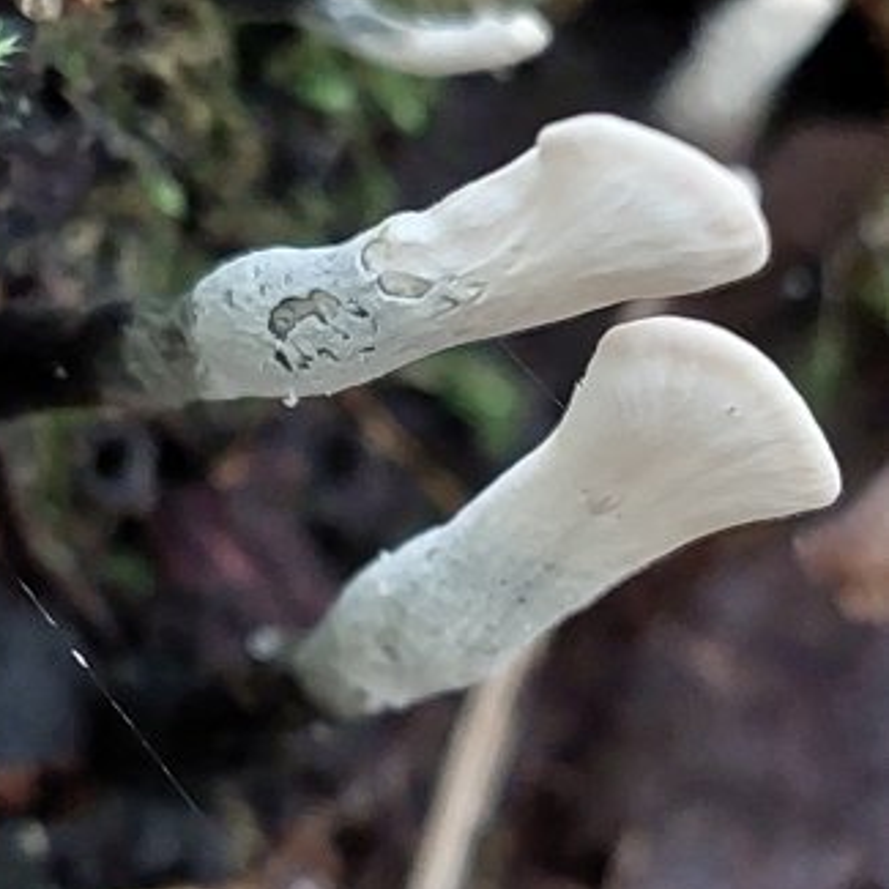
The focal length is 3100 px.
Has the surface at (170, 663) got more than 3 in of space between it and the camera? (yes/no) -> yes
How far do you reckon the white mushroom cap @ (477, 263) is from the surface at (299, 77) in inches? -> 1.4 in
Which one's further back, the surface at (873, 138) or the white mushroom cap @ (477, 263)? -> the surface at (873, 138)
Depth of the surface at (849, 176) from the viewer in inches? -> 5.3 in
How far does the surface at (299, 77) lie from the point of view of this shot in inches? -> 4.8 in
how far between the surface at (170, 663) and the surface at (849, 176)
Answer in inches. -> 1.5 in
